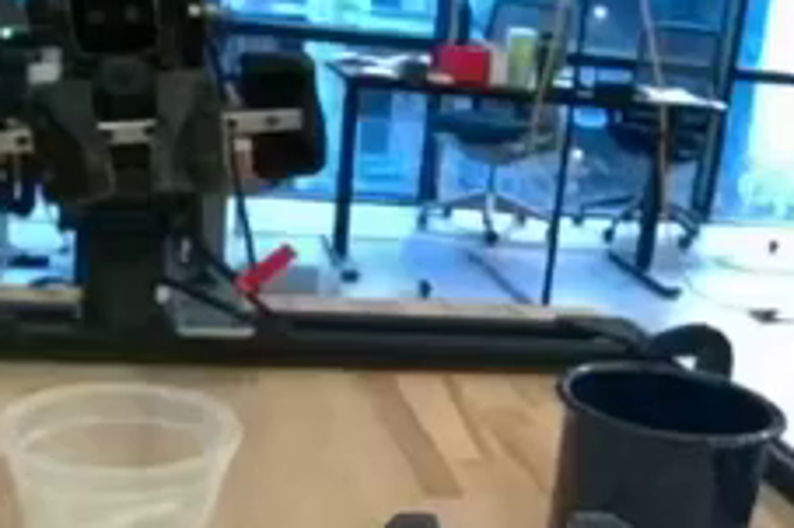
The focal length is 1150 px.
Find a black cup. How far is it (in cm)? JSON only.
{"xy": [624, 438], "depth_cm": 46.8}
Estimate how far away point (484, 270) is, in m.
3.962
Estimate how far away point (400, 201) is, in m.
4.351
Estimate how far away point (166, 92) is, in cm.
55.4
